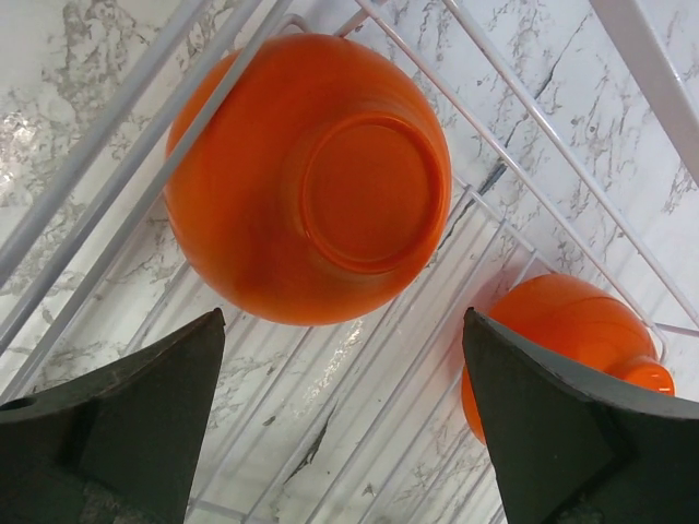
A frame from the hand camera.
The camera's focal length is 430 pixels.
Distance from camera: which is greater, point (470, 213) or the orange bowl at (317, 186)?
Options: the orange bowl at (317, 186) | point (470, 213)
point (470, 213)
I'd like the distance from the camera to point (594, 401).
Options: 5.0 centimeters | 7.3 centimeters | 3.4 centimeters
7.3 centimeters
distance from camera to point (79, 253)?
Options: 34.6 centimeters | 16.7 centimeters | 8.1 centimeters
16.7 centimeters
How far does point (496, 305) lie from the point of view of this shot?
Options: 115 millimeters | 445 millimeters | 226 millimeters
226 millimeters
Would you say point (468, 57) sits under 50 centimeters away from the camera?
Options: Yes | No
Yes
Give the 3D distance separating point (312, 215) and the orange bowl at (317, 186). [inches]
0.3 inches
